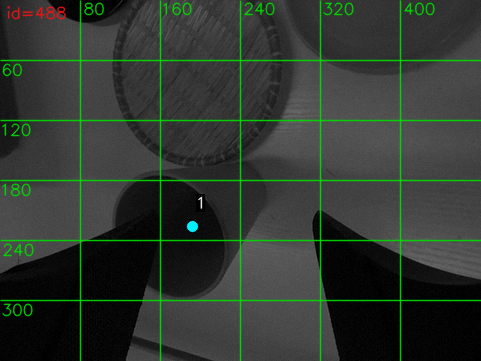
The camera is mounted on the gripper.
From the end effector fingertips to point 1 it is 123 mm.
